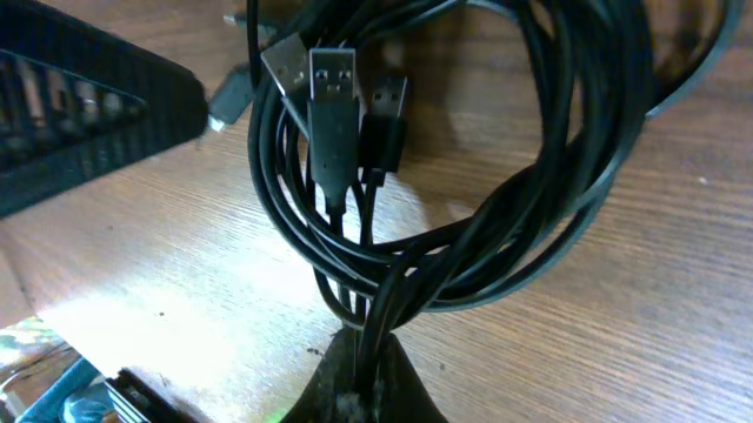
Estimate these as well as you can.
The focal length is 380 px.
width (the plug near (333, 105)) (inches): 0.5
the plug near (333, 105) tip-to-tip length (inches): 1.8
measured depth of the plug near (333, 105) (inches): 4.1
